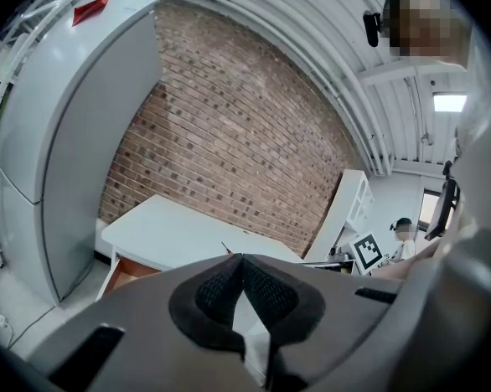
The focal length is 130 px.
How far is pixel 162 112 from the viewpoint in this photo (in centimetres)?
68.5

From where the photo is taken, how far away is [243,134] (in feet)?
3.073

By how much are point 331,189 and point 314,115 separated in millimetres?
956

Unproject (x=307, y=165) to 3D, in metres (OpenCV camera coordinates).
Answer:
(0.669, -0.326, 1.259)

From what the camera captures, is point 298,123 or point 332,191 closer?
point 298,123

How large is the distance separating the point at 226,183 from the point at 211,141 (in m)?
0.333

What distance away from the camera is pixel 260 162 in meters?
1.042

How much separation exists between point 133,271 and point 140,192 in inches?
22.90

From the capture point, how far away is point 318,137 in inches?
49.41

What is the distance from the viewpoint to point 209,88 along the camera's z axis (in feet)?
2.499

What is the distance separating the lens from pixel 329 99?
1.224 metres

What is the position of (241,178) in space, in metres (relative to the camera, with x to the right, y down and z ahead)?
(-0.030, -0.139, 1.010)

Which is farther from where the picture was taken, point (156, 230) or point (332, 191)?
point (332, 191)

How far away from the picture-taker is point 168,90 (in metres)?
0.654

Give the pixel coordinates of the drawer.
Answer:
(119, 272)

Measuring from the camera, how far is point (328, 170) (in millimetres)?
1418

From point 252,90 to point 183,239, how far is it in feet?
3.929

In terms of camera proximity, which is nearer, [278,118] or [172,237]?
[172,237]
